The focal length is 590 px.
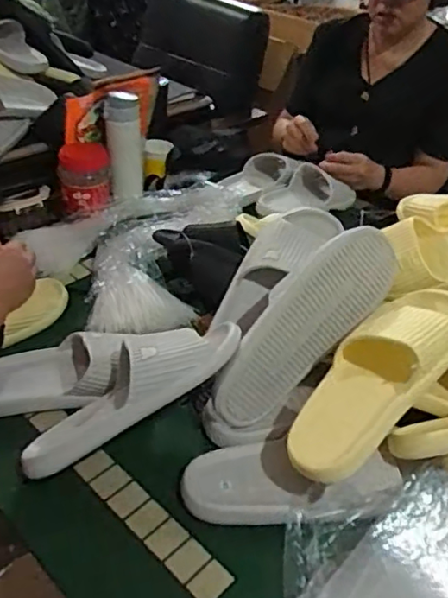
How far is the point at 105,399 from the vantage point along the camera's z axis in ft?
2.249

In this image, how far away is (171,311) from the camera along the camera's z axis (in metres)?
0.826

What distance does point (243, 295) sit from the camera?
0.787m

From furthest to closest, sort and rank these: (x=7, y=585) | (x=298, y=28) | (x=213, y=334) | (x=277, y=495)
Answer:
(x=298, y=28), (x=213, y=334), (x=277, y=495), (x=7, y=585)

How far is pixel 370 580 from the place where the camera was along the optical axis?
1.792 feet

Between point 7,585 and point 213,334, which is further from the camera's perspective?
point 213,334

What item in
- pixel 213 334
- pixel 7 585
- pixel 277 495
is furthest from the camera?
pixel 213 334

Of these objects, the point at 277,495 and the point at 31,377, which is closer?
the point at 277,495

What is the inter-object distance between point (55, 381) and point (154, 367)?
0.519 feet

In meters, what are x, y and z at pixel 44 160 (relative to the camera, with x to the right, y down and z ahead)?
(-0.331, -0.255, 1.064)

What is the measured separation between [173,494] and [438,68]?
1.076 meters

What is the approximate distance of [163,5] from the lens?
1.618 metres

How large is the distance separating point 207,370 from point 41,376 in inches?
8.93

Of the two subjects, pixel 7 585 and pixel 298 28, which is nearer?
pixel 7 585

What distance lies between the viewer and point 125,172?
3.394ft

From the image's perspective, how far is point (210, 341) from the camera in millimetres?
668

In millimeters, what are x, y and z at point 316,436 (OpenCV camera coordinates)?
(92, 137, 601)

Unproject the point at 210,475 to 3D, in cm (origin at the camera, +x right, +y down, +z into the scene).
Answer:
(-1.5, 18.7, 64.1)

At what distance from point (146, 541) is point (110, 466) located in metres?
0.097

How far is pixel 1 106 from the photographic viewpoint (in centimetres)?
101.1

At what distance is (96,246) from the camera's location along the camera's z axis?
96.8 cm

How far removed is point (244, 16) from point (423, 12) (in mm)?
567

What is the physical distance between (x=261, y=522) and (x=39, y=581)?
217 millimetres
